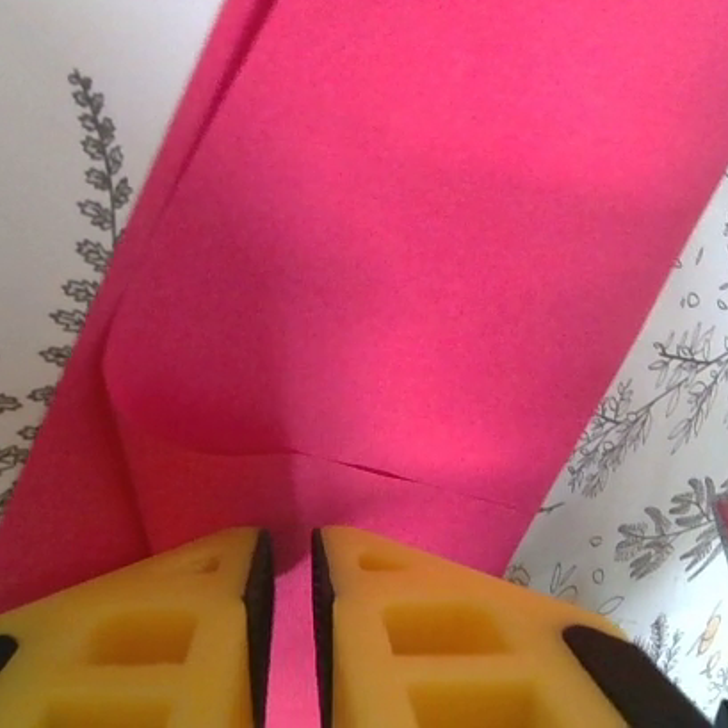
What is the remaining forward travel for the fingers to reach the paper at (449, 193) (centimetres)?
2.1 cm or so.
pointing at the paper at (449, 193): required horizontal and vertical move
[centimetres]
The move is 2.1 cm to the right and 4.4 cm up.
